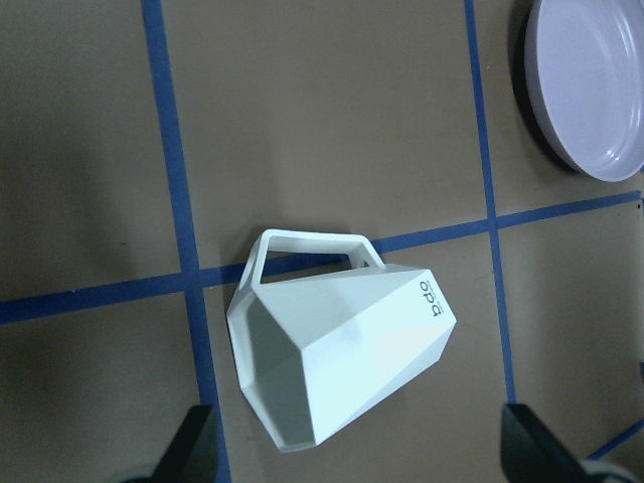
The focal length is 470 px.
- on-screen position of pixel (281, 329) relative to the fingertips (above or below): Above
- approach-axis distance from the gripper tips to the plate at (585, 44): 290 mm
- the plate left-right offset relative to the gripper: 228 mm right
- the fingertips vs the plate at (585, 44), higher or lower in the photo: Lower
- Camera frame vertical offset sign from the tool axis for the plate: Up
